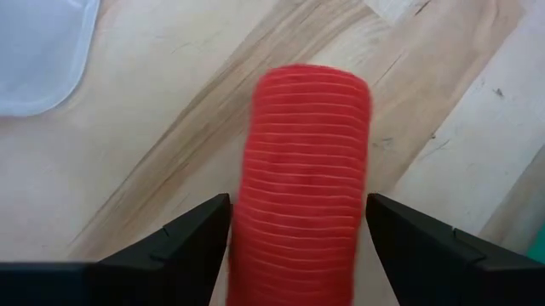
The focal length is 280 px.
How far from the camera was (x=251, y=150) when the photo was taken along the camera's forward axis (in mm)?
94

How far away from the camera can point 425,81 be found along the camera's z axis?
0.117 meters

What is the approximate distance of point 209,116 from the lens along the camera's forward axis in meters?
0.106

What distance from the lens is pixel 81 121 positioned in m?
0.101

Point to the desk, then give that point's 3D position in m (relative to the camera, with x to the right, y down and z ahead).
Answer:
(153, 145), at (-0.046, -0.004, 0.104)

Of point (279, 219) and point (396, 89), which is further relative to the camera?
point (396, 89)

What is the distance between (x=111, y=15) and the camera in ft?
0.328

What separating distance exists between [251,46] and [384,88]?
0.189 feet

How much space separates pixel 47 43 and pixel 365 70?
121mm

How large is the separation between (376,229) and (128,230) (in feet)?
0.302

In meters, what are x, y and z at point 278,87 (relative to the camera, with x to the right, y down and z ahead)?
(0.001, -0.022, 0.091)

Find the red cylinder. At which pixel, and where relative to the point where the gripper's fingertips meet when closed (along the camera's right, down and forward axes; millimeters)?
(303, 178), offset (-1, -12, -24)

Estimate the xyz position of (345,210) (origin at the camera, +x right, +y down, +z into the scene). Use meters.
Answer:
(0.022, 0.017, 0.087)

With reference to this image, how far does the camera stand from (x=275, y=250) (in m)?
0.085

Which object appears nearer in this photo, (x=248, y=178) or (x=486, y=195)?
(x=248, y=178)

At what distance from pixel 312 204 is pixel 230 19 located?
77mm

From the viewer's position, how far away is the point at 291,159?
87 millimetres

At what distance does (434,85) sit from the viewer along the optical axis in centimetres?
11.8
